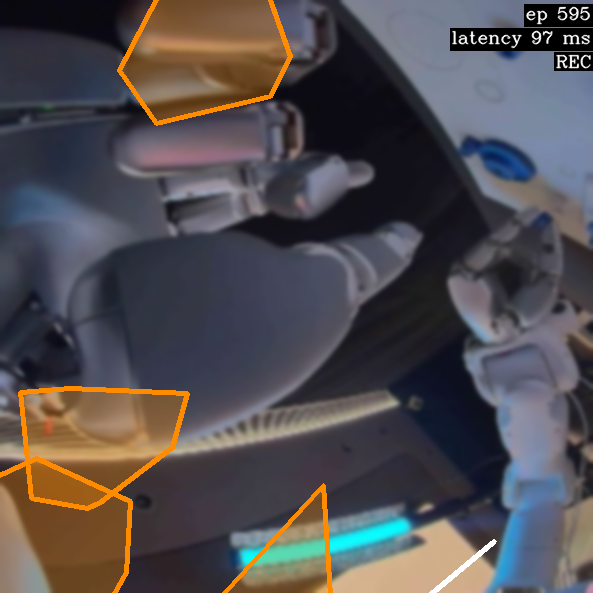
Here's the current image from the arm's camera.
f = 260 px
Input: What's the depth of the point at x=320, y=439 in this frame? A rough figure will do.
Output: 262 centimetres
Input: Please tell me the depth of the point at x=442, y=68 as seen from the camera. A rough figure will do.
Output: 15 centimetres
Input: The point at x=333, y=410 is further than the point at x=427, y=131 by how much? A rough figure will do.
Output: 254 centimetres
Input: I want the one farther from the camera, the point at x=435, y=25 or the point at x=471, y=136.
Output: the point at x=471, y=136
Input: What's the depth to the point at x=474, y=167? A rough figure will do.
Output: 31 centimetres
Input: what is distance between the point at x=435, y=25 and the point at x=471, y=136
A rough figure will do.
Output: 15 centimetres
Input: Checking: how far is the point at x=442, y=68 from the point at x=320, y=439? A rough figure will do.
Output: 305 centimetres
